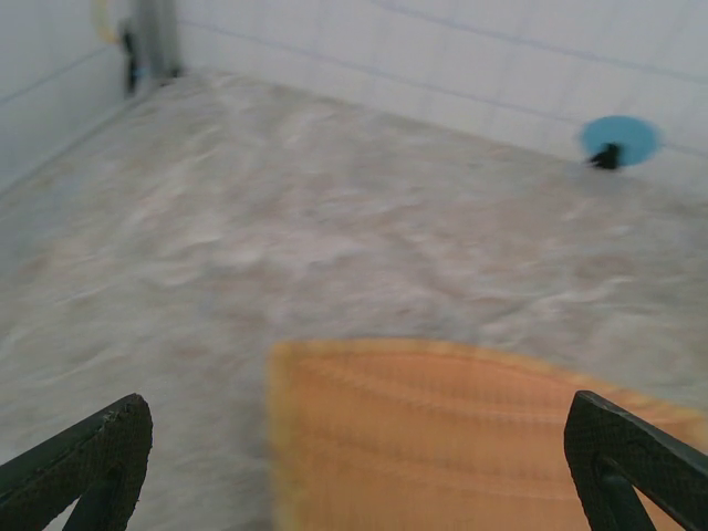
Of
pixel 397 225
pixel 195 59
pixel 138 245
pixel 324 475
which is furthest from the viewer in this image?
pixel 195 59

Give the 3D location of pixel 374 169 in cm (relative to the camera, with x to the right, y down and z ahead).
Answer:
(2.2, -9.7, 43.0)

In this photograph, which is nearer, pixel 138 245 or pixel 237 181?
pixel 138 245

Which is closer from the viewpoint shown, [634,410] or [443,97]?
[634,410]

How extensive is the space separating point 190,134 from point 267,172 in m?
0.09

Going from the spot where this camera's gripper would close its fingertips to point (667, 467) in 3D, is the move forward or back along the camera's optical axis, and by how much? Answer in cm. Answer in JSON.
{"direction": "back", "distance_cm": 3.1}

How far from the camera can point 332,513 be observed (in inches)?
7.53

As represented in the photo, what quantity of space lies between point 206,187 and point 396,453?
0.26m

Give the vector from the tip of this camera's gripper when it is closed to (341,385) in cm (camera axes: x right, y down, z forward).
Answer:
(-0.7, 2.9, 13.3)

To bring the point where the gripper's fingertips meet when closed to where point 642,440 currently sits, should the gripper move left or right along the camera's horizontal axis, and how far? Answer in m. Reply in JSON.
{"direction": "right", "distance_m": 0.046}

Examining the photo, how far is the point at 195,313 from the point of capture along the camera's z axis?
275mm

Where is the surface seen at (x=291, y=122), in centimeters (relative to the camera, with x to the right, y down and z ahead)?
(-6.7, -15.8, 47.1)

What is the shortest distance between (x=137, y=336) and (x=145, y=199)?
13.5 centimetres

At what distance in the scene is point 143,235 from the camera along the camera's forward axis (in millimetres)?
316

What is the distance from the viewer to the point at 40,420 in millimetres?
215

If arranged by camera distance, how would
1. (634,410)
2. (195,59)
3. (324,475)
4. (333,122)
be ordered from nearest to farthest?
(324,475), (634,410), (333,122), (195,59)

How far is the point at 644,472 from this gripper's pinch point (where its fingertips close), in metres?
0.05

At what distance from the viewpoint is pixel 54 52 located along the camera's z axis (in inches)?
15.91

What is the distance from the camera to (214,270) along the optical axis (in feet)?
0.99

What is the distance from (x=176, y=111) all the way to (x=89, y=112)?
0.11 m

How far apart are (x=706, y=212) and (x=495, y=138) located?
0.809 ft

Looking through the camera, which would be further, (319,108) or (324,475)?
(319,108)

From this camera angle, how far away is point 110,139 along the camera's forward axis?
394 millimetres

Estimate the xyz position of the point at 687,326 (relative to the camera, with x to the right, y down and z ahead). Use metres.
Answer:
(0.266, 0.047, 0.341)

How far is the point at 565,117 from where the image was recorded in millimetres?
506

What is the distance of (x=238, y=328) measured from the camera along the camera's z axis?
27.3cm

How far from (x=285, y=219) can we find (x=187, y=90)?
246mm
